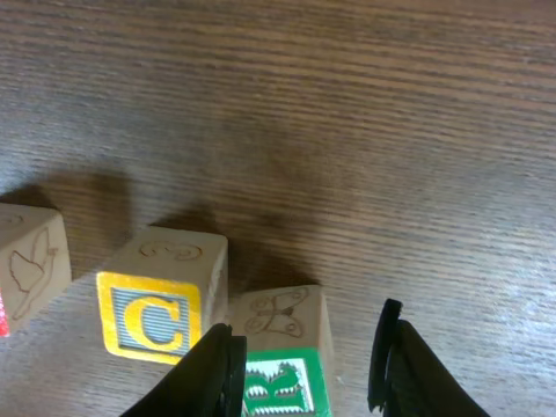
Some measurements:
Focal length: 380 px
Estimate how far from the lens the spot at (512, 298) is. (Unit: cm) ~12.2 centimeters
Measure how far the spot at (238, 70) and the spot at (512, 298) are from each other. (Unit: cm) ~11.4 centimeters
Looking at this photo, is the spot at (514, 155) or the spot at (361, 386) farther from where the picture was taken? The spot at (361, 386)
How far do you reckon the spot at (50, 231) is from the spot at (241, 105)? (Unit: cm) ~7.8 centimeters
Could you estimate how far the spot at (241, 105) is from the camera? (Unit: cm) ~11.0 centimeters
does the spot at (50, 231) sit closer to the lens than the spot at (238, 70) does No
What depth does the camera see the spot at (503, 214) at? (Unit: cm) ~11.2 centimeters
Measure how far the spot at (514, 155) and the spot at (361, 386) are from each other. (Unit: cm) ~10.0 centimeters
